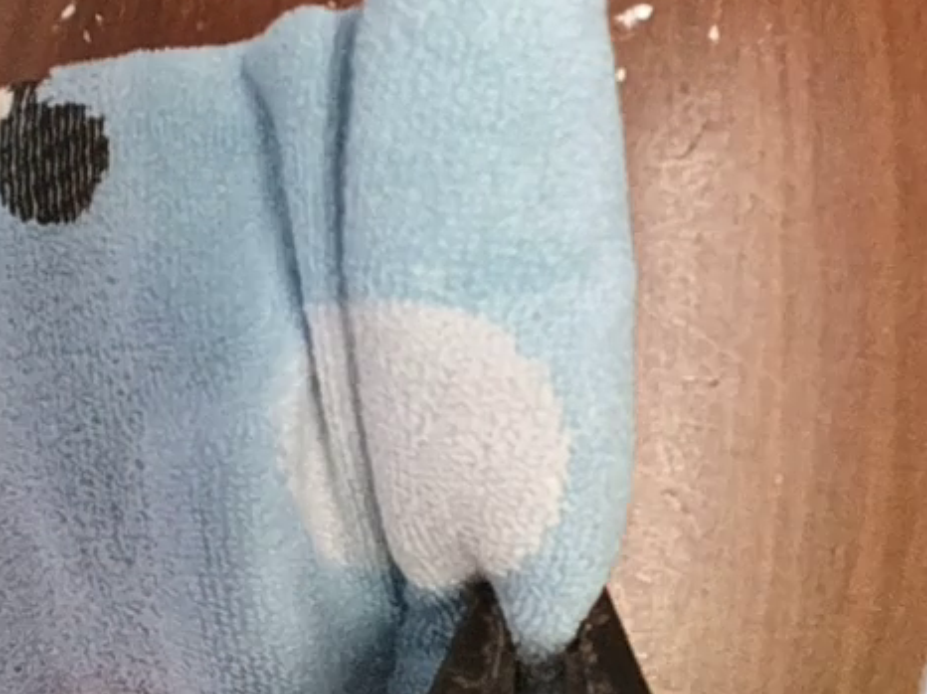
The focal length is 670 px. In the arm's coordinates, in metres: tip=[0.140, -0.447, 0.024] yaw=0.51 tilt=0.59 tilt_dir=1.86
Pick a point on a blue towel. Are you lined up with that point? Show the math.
Blue towel: pixel (257, 319)
Going straight down, the gripper lands at: (539, 615)
Gap right in the picture ~ -0.041 m
Gap up in the picture ~ 0.045 m
Picture right, in the arm's axes = (cos(yaw), sin(yaw)) = (cos(0.51), sin(0.51)) = (0.873, 0.488)
Picture up, in the arm's axes = (-sin(yaw), cos(yaw)) = (-0.488, 0.873)
Move = gap right * picture right + gap up * picture up = -0.041 * (0.873, 0.488) + 0.045 * (-0.488, 0.873) = (-0.058, 0.019) m
New position = tip + move = (0.140, -0.447) + (-0.058, 0.019) = (0.082, -0.428) m
Distance to move = sqrt((-0.058)**2 + 0.019**2) = 0.061 m
Lined up (within 0.02 m)? 0.061 >= 0.02, so no
